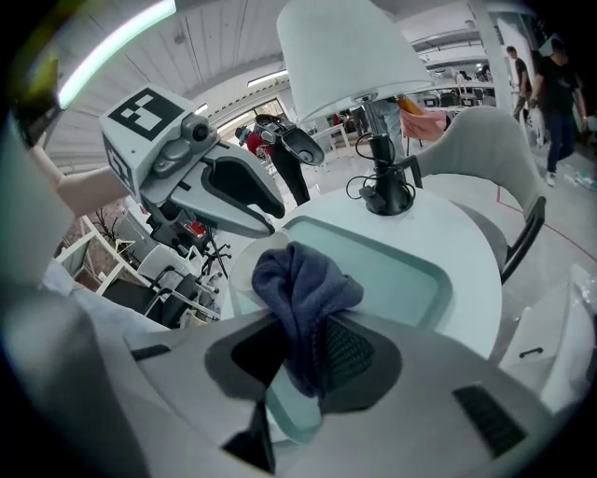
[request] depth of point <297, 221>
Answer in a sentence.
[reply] The camera is 36.4 cm from point <297, 221>.
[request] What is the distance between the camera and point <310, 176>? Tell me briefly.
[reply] About 291.9 cm.
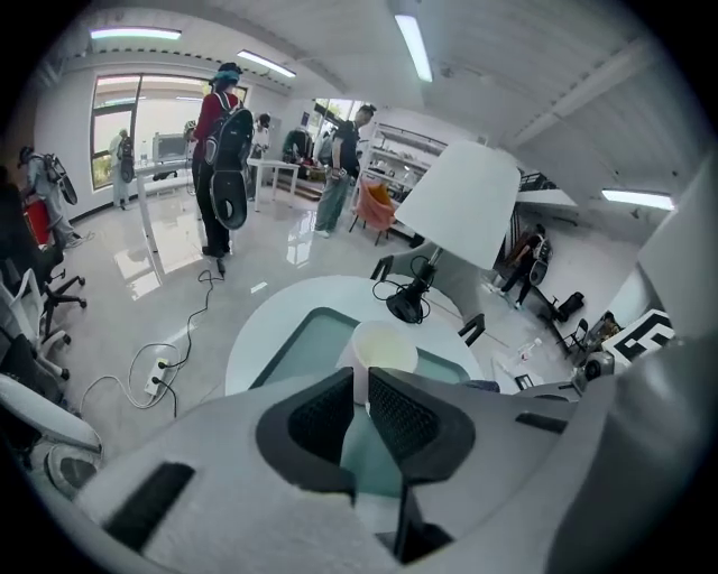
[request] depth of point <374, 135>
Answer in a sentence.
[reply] The camera is 292.2 cm from point <374, 135>.
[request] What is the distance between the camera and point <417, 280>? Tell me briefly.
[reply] About 36.2 cm.
